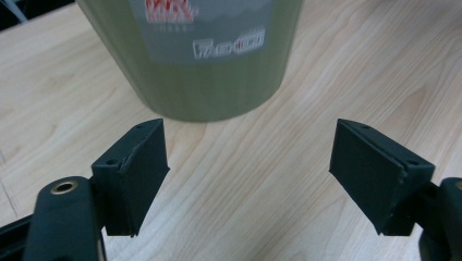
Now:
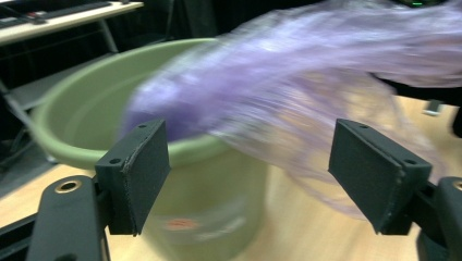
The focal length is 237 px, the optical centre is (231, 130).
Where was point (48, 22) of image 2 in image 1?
out of view
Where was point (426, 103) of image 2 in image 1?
out of view
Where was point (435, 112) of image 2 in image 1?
out of view
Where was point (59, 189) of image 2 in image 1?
on the gripper
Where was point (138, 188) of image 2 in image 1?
on the gripper
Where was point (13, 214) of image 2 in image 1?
out of view
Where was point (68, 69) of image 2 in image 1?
out of view
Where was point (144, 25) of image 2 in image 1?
out of view
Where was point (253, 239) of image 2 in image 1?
[267, 99]
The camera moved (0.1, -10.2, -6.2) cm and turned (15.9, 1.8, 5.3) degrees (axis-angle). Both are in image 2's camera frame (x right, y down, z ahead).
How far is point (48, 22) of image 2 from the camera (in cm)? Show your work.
Same point in image 1: out of view, so can't triangulate
Depth: about 131.6 cm
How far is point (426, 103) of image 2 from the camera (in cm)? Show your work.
Same point in image 1: out of view, so can't triangulate
Depth: about 45.2 cm
